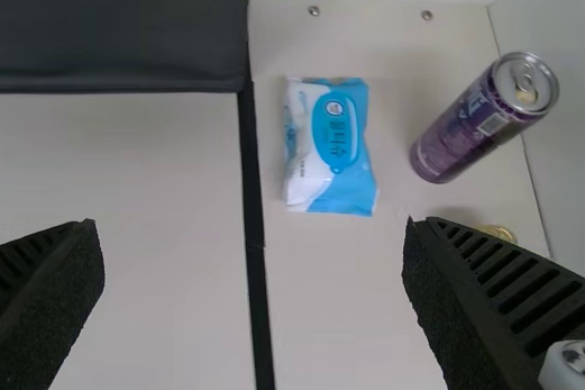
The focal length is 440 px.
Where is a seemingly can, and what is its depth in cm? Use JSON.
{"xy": [514, 91], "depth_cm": 32.7}
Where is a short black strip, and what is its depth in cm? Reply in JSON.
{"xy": [257, 265], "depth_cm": 41.6}
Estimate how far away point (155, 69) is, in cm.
43.3
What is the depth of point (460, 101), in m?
0.37
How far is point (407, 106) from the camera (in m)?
0.50
